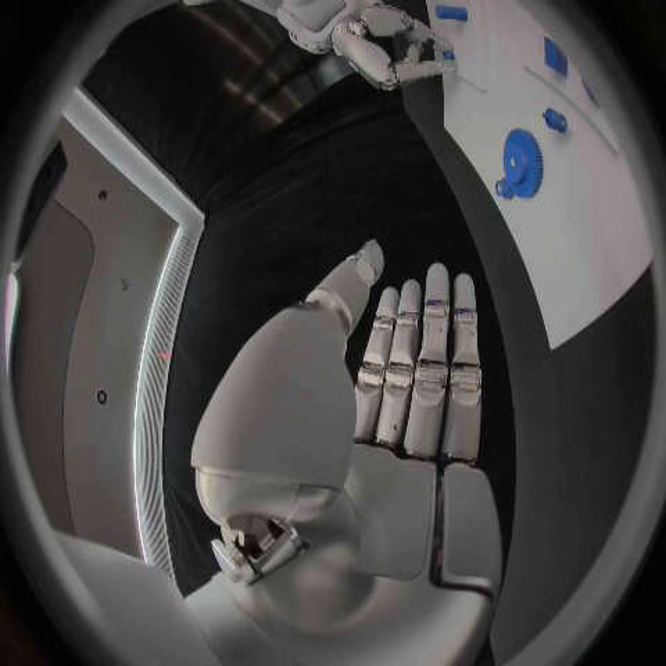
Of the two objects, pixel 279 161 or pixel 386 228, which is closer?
pixel 386 228

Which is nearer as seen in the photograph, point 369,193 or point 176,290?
point 369,193

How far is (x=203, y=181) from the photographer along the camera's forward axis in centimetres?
138.9

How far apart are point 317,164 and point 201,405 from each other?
135.9cm

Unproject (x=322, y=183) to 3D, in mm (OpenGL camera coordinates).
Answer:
(-73, 651, -904)

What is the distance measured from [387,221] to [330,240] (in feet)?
0.821

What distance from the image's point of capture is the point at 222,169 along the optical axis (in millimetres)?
1290

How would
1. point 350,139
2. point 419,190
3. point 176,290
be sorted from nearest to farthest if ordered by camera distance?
point 419,190, point 350,139, point 176,290

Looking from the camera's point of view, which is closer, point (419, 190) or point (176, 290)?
point (419, 190)

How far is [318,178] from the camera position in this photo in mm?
930

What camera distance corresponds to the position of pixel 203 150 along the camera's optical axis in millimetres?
1131

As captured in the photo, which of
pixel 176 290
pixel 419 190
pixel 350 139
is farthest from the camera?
pixel 176 290

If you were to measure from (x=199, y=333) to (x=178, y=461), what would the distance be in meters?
0.788

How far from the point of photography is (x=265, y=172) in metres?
1.225

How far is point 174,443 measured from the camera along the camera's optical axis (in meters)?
1.045

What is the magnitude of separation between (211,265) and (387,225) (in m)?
1.303

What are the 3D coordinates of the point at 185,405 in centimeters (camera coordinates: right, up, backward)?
(-105.4, -40.0, -104.6)

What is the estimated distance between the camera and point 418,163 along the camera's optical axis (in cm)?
68.5

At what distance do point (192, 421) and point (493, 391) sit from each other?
151.5 centimetres

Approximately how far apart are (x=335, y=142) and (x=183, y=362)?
1619mm

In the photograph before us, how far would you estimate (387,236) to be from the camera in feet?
2.220

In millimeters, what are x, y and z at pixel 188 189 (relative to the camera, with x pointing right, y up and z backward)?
(-1623, 1273, -1472)

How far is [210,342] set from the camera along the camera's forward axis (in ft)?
3.396
